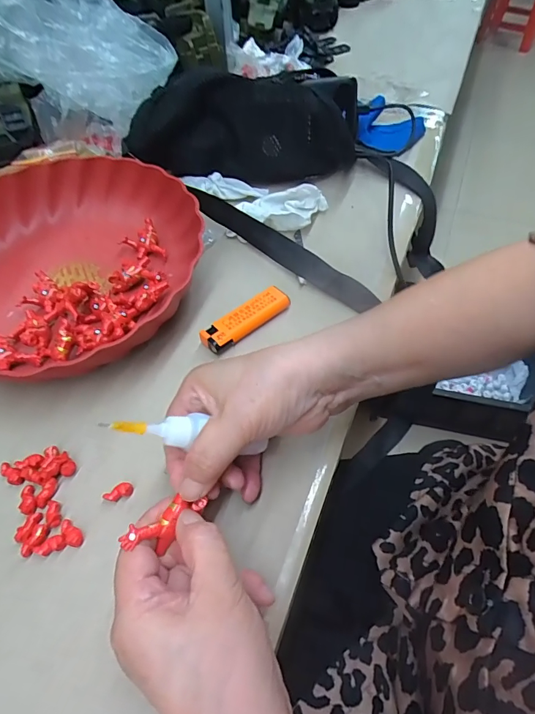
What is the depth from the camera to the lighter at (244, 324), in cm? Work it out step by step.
Edge pixels: (204, 345), (285, 294)
True span parallel to the image plane: about 8.0 cm
Span in pixels = sqrt((285 - 204)^2 + (345 - 294)^2) = 96 px
Focal length: about 410 px
Depth = focal length * true span / span in pixels = 410 * 8.0 / 96 = 34.2 cm
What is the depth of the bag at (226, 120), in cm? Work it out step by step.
Edge pixels: (132, 120), (356, 136)
True span parallel to the image plane: about 24.2 cm
Span in pixels = sqrt((356 - 132)^2 + (136 - 120)^2) = 225 px
Depth = focal length * true span / span in pixels = 410 * 24.2 / 225 = 44.1 cm
